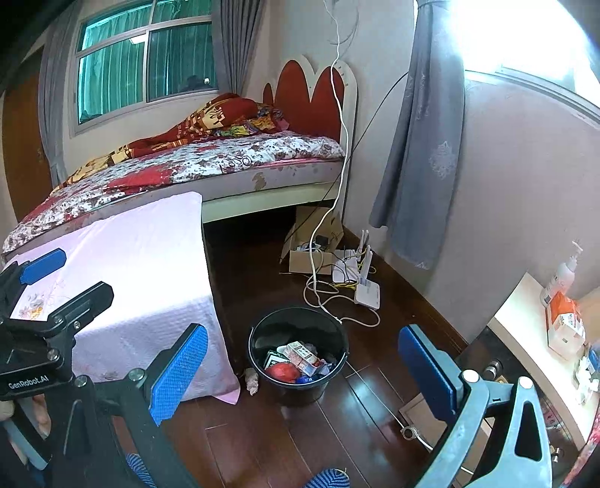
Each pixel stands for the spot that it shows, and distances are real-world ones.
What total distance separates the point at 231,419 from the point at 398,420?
514mm

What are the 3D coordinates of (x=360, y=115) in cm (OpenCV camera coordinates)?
(27.3, -68.0, 91.4)

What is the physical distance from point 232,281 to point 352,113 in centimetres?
97.7

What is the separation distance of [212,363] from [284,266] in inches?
27.06

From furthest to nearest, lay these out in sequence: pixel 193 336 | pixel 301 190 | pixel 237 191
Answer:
pixel 301 190
pixel 237 191
pixel 193 336

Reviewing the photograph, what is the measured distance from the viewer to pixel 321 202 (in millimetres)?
1193

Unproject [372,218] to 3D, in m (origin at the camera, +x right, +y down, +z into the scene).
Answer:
(0.254, -0.147, 0.802)

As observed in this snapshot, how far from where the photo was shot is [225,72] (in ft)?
4.995

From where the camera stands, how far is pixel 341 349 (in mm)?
540

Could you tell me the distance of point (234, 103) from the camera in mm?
1383

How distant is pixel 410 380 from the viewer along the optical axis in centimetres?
65.4

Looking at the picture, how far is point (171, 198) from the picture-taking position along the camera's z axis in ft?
2.353

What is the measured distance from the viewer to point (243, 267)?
43.77 inches

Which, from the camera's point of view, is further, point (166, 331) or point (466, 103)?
point (466, 103)

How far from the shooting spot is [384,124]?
2.674 feet

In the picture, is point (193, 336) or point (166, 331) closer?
point (193, 336)

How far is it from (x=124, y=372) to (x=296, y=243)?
98.5cm

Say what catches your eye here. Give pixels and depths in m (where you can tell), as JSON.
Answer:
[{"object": "pump bottle", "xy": [563, 274]}, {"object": "black bucket", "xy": [298, 386], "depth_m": 0.429}, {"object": "metal fitting", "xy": [409, 431], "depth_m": 0.488}, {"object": "orange packet", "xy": [563, 318]}, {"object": "dark wooden floor", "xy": [263, 431], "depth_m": 0.526}, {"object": "pale cabinet", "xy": [525, 338]}]
